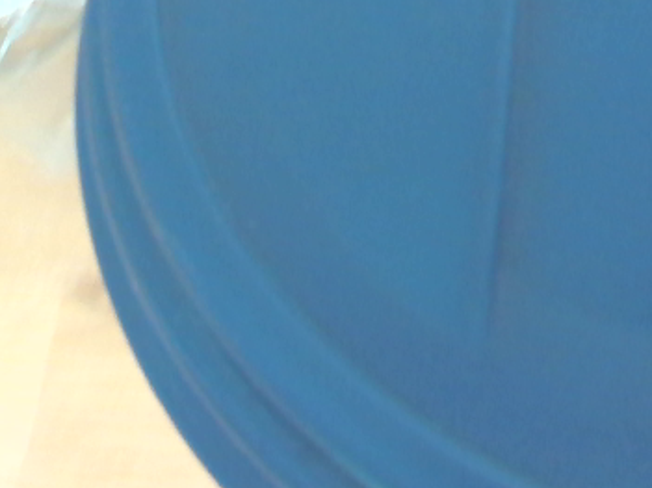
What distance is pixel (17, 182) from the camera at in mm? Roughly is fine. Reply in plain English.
About 392 mm from the camera.
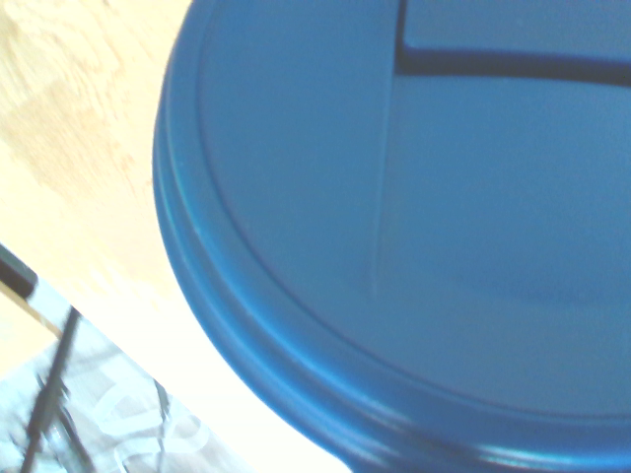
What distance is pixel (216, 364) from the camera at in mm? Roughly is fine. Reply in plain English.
About 466 mm from the camera.
